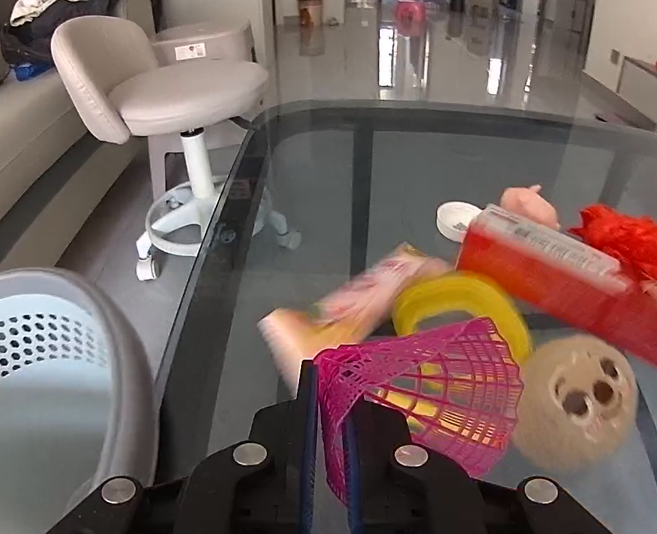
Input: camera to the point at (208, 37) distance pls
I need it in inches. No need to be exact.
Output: It's about 35 in away.
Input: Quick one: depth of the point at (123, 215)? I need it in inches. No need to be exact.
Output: Looks like 43 in.
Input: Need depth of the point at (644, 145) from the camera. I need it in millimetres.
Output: Somewhere near 508 mm.
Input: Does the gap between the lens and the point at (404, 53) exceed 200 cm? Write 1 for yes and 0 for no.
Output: 1
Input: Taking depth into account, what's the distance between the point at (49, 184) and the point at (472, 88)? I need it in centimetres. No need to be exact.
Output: 230 cm
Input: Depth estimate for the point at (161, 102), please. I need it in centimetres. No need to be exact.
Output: Looks like 62 cm.
